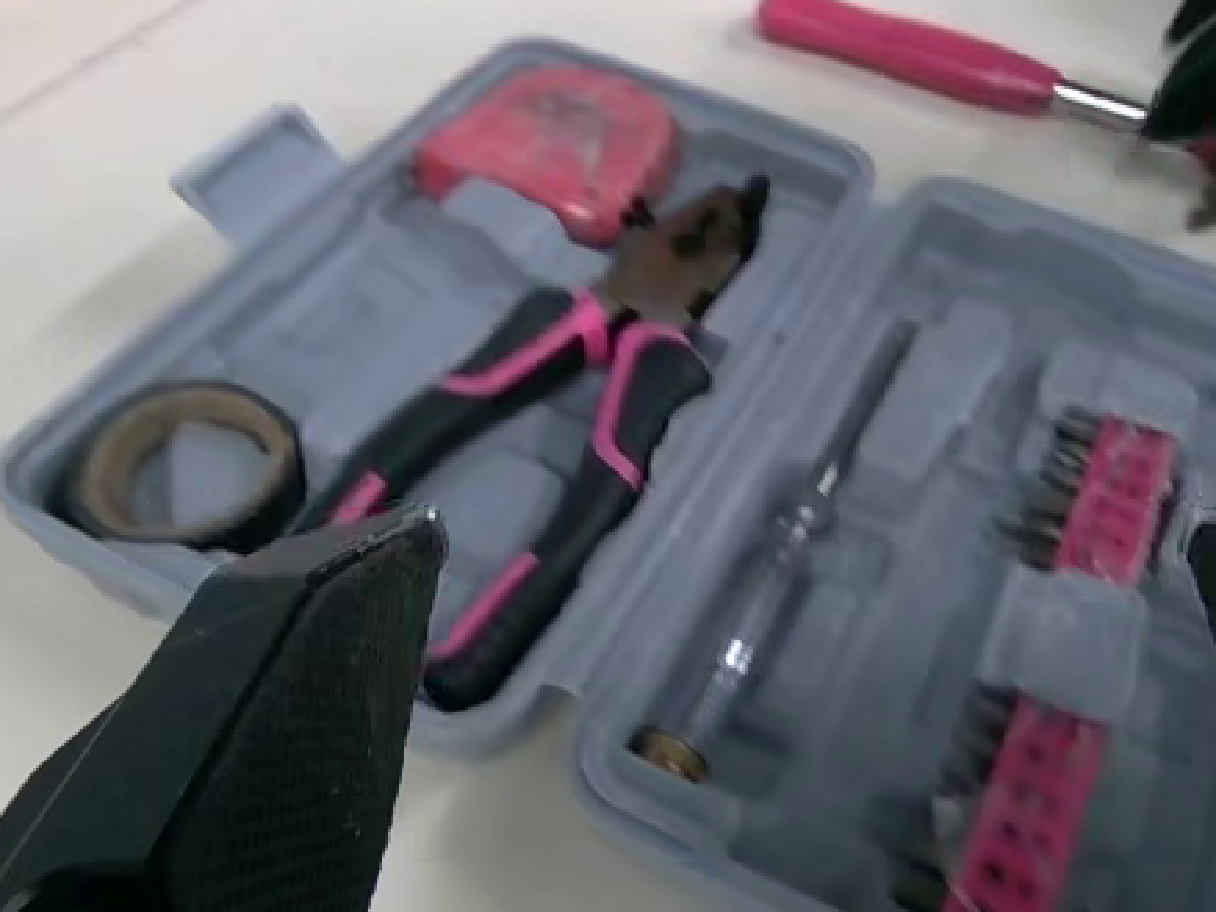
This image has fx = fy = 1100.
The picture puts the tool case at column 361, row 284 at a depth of 26 centimeters.
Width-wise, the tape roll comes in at 4 centimeters.
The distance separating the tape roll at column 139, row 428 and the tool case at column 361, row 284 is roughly 6 centimeters.
